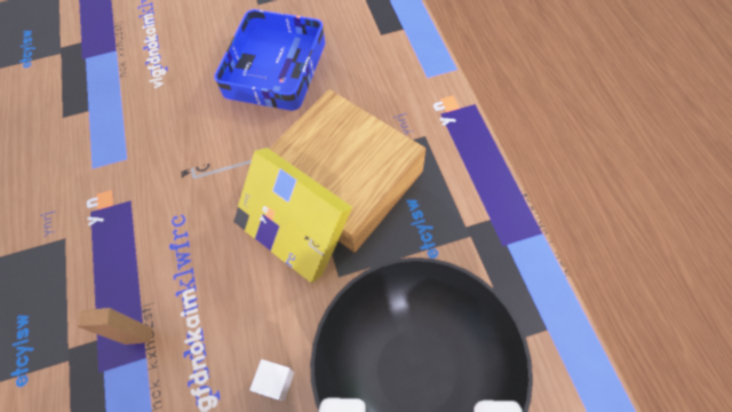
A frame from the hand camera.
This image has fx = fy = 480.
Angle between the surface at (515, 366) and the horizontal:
65 deg
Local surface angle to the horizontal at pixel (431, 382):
0 deg
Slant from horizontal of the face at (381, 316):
36 deg
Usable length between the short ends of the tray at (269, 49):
10.3 centimeters
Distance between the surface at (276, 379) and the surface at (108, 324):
12.8 centimeters
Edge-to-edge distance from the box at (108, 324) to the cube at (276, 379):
10.3 centimeters
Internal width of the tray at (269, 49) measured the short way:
8.7 centimeters
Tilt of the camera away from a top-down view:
26 deg
